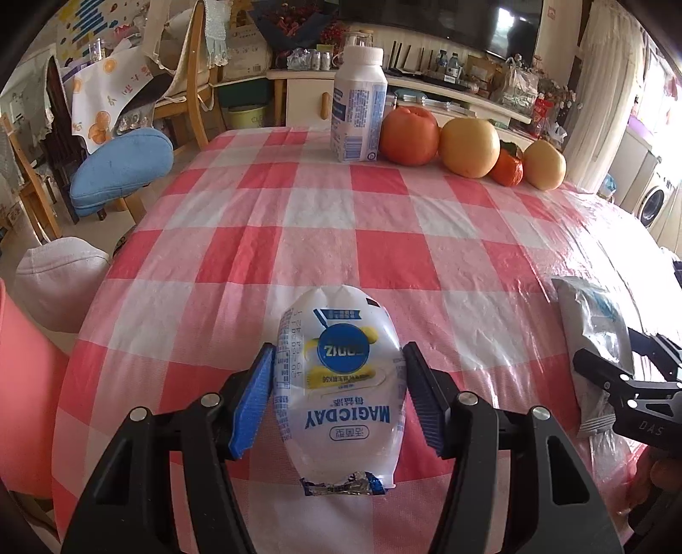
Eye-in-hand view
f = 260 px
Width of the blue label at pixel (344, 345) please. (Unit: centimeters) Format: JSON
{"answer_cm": 2.1}
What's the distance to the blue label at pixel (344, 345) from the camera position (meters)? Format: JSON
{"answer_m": 0.107}
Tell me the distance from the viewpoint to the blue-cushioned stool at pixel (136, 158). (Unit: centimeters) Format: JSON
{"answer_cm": 37.6}
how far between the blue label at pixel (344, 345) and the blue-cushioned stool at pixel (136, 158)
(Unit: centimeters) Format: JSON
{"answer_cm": 58.6}
